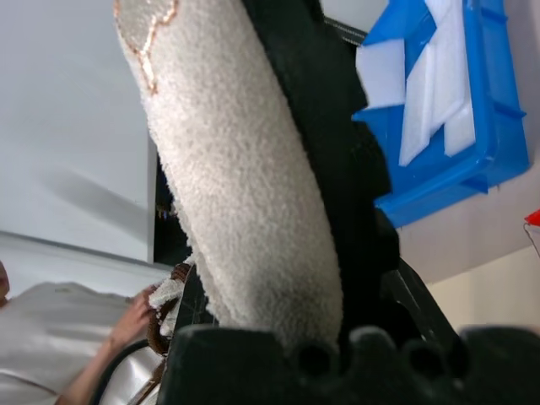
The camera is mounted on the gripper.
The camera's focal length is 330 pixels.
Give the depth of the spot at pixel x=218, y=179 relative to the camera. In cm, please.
6.1
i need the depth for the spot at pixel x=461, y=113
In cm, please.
34.7
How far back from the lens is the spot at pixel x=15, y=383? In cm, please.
74.6
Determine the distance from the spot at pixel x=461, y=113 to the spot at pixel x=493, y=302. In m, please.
0.190
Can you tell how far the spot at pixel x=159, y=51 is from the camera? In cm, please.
6.1
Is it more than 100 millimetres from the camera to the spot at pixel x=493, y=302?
Yes
